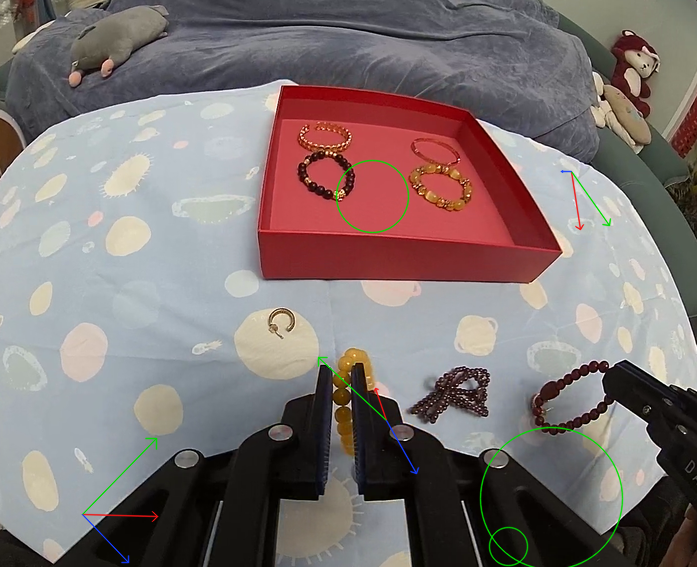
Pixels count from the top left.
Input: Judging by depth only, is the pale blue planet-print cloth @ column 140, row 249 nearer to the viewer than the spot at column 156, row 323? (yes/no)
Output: no
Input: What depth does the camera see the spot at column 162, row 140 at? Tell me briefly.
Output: Around 28.8 cm.
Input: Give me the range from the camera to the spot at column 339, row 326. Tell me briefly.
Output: Looks like 20.2 cm.
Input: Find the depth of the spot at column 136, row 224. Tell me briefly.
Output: That's 21.9 cm.
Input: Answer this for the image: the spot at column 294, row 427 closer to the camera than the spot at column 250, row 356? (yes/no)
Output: yes
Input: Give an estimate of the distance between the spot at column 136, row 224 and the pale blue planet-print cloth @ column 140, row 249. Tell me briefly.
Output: Somewhere around 3.2 cm.
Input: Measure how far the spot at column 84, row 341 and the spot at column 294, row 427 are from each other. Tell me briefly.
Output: That's roughly 19.3 cm.
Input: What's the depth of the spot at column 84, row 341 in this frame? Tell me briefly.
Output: 15.9 cm from the camera.
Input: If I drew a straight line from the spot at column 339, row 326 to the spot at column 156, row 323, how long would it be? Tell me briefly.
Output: I'd say 12.7 cm.
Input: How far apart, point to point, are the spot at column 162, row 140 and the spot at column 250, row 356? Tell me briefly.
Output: I'd say 29.1 cm.
